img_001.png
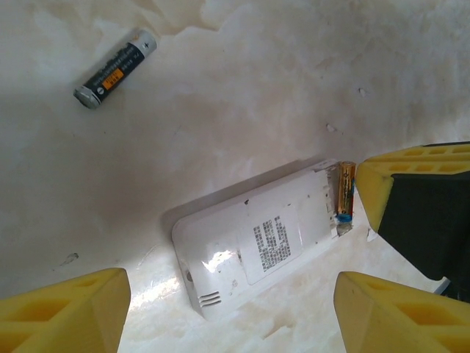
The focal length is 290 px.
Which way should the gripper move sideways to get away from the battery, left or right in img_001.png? right
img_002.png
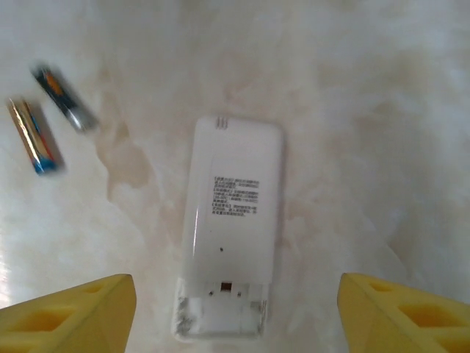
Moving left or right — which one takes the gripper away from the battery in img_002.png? right
